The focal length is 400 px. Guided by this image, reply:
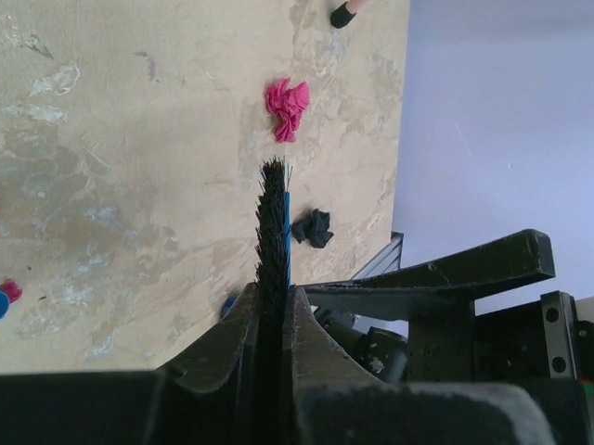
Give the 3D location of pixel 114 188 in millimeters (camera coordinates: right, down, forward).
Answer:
(-126, -23, 274)

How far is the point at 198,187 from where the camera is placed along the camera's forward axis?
33.7cm

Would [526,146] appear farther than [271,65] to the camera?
Yes

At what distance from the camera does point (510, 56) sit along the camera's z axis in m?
0.57

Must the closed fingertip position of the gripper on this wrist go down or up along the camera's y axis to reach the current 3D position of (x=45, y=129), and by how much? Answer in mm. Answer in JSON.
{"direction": "up", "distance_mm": 80}

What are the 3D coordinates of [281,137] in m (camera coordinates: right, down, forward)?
(-0.015, -0.086, 0.404)

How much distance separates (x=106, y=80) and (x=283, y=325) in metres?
0.23

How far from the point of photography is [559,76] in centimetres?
54.1

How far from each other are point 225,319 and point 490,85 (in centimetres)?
62.0

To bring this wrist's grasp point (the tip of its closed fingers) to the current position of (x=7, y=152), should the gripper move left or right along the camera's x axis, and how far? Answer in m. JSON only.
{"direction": "left", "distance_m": 0.151}

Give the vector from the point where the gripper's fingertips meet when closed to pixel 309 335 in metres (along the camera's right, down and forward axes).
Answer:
(0.011, 0.001, -0.055)

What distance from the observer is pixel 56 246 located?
25.1cm

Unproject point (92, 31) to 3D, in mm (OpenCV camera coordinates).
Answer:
(-124, -116, 240)

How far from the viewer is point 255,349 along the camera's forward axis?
89 millimetres

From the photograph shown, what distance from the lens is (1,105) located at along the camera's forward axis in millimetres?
211

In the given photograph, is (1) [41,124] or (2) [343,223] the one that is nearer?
(1) [41,124]

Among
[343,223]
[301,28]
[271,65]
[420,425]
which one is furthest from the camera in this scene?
[343,223]

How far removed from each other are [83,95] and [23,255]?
0.337 feet

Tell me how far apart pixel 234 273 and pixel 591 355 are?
1.005 feet

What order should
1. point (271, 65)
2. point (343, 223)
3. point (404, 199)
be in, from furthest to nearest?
point (404, 199)
point (343, 223)
point (271, 65)

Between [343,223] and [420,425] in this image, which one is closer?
[420,425]

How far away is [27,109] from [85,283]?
11.7 cm

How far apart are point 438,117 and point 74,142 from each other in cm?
55.9

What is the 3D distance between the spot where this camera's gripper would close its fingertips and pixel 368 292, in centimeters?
6.5

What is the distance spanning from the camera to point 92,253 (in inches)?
10.68

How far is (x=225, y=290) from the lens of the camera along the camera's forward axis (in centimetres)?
39.5

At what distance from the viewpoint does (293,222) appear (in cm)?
47.0
